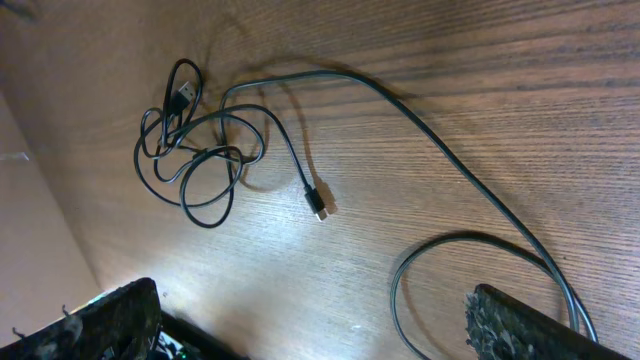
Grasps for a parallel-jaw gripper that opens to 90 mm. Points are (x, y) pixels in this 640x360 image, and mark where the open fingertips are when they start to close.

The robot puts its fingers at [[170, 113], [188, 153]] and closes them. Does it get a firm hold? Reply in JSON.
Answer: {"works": true}

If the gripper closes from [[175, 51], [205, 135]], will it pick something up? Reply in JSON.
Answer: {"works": true}

